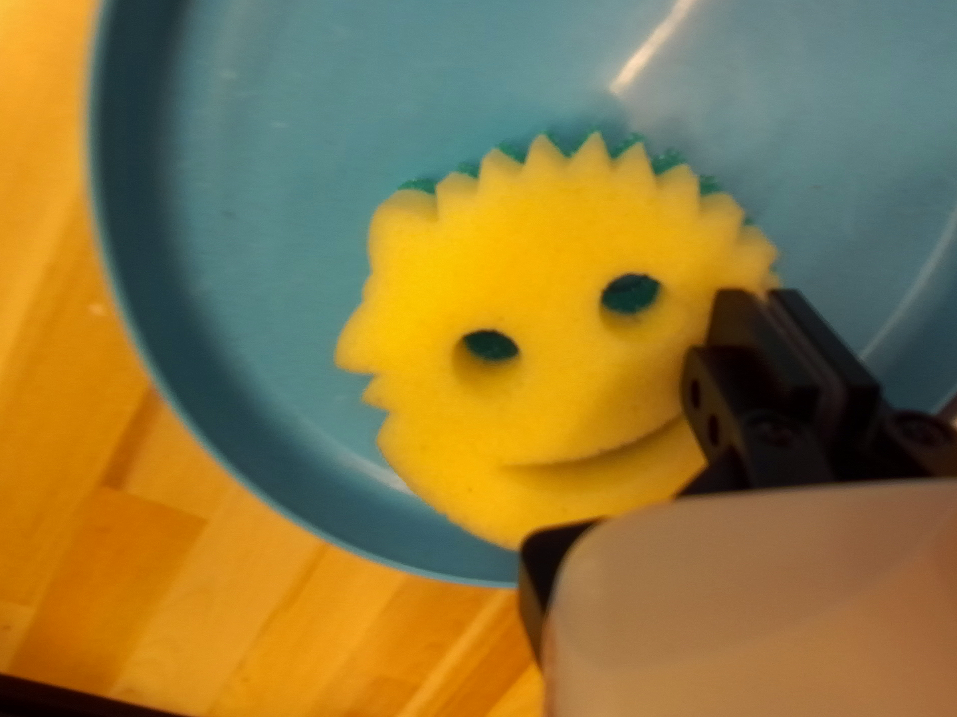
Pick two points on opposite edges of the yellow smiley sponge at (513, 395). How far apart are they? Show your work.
True span: about 9.5 cm
Endpoints: (460, 525), (613, 156)
Span in the image = sqrt((613 - 460)^2 + (525 - 156)^2) = 399 px
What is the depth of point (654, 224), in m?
0.147
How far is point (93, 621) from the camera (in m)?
0.241
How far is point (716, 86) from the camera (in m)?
0.183
